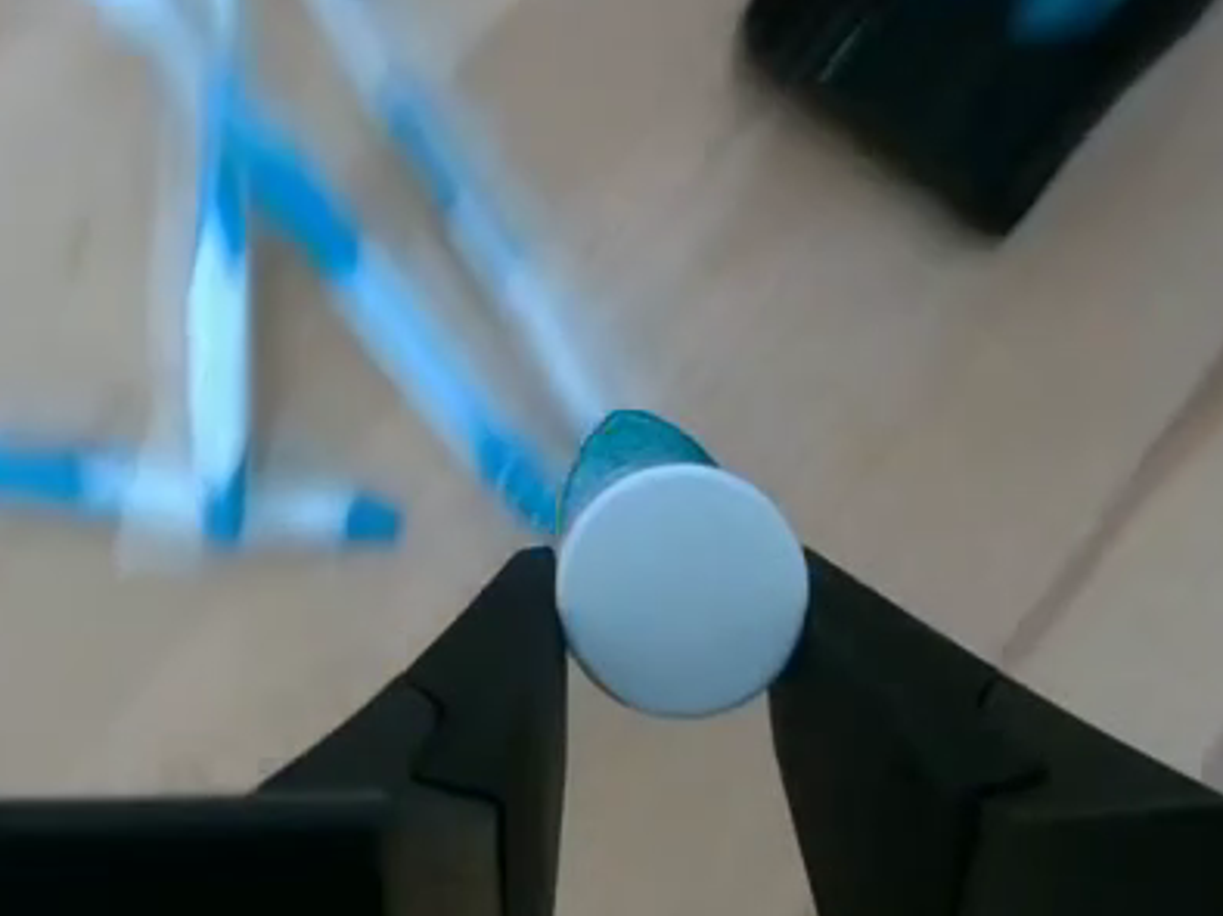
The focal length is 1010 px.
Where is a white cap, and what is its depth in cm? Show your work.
Location: (684, 588)
Edges: (557, 589), (805, 589)
Size in pixels = 805 - 557 = 248 px
True size ≈ 2.1 cm
Distance from the camera = focal length · true size / size in pixels = 1010 · 2.1 / 248 = 8.6 cm
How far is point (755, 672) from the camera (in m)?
0.09
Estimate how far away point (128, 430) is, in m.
0.23
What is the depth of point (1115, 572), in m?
0.22
